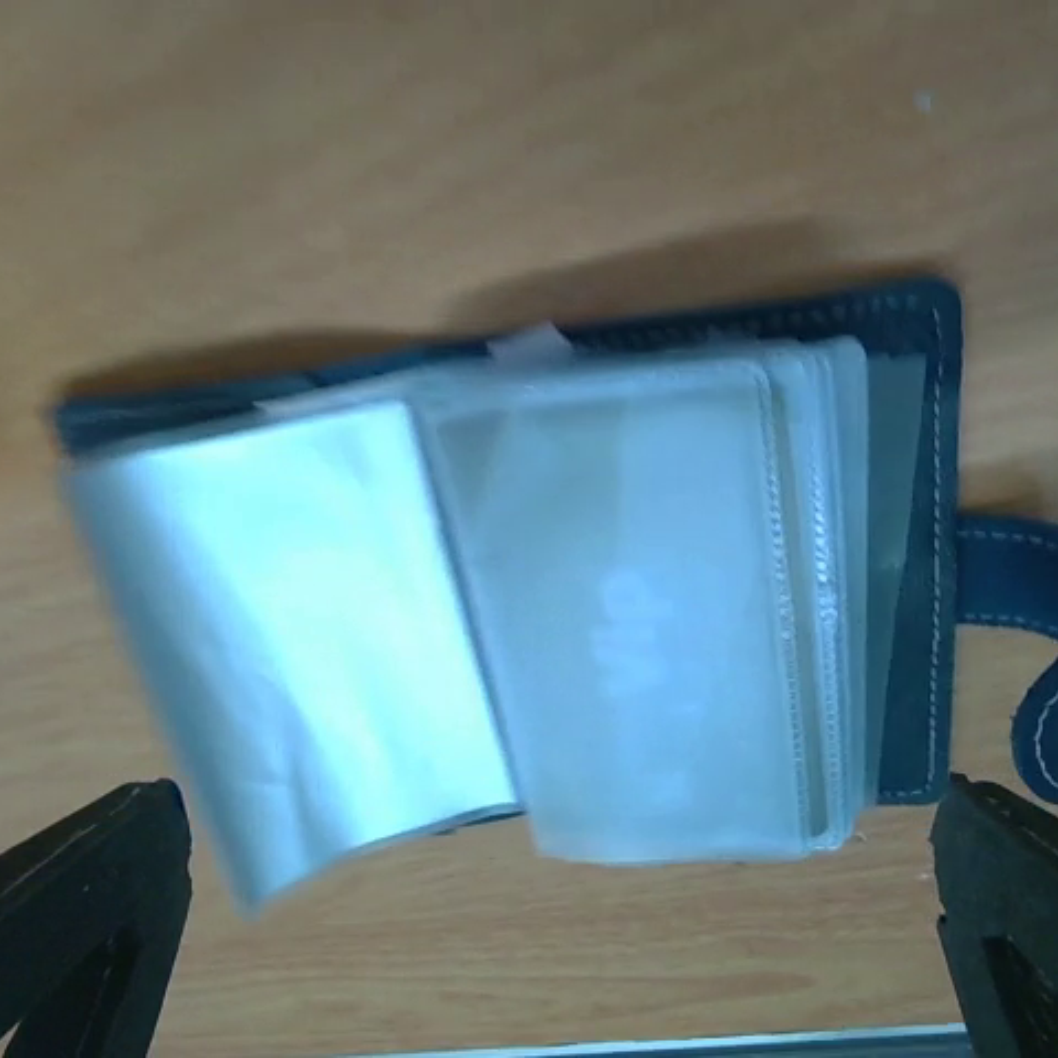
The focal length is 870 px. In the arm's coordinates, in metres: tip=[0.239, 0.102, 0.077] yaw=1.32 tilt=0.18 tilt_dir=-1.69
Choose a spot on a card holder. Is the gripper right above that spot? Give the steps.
Card holder: pixel (1023, 574)
Going straight down, the gripper lands at: (614, 593)
Gap right in the image ~ 0.067 m
Gap up in the image ~ 0.001 m
Image right, in the arm's axes = (cos(yaw), sin(yaw)) = (cos(1.32), sin(1.32)) = (0.248, 0.969)
Image up, in the arm's axes = (-sin(yaw), cos(yaw)) = (-0.969, 0.248)
Move = gap right * image right + gap up * image up = 0.067 * (0.248, 0.969) + 0.001 * (-0.969, 0.248) = (0.016, 0.065) m
Target = tip + move = (0.239, 0.102) + (0.016, 0.065) = (0.255, 0.167) m
Distance to move = sqrt(0.016**2 + 0.065**2) = 0.067 m
Lined up (within 0.02 m)? 0.067 >= 0.02, so no
